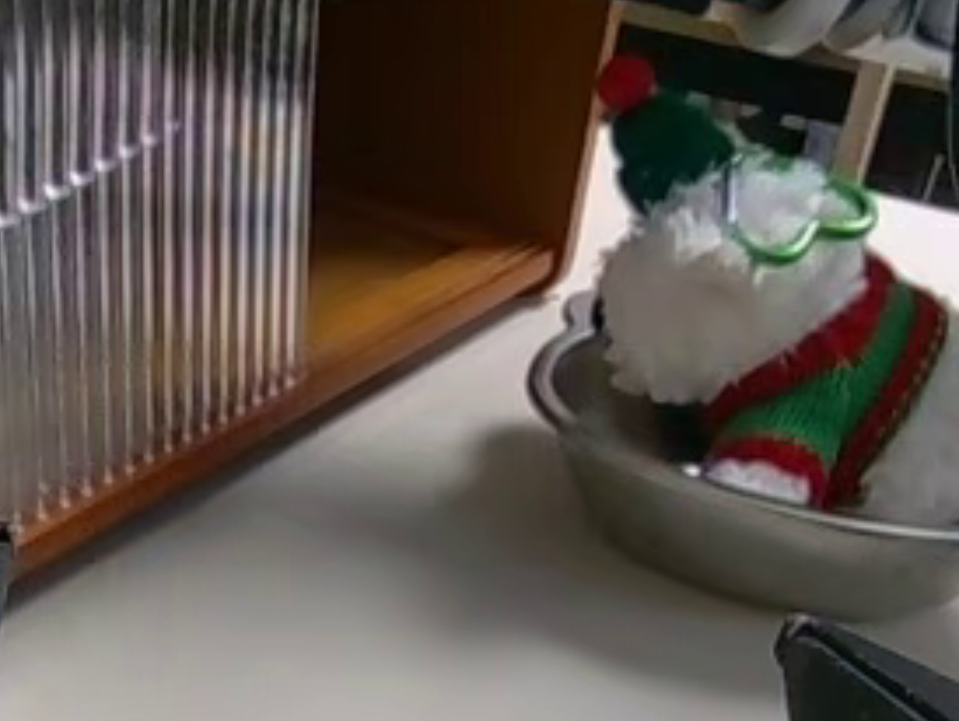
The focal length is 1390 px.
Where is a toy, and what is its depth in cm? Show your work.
Location: (768, 323)
Edges: (681, 408), (873, 223)
Size in the image = √((873 − 681)² + (408 − 223)²) = 267 px
Real size ≈ 6.6 cm
Depth = focal length × real size / size in the image = 1390 × 6.6 / 267 = 34.4 cm
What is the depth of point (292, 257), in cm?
37.3
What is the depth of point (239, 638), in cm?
32.8
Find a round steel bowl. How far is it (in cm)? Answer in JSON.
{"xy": [789, 540], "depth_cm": 33.7}
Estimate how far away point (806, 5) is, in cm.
34.4
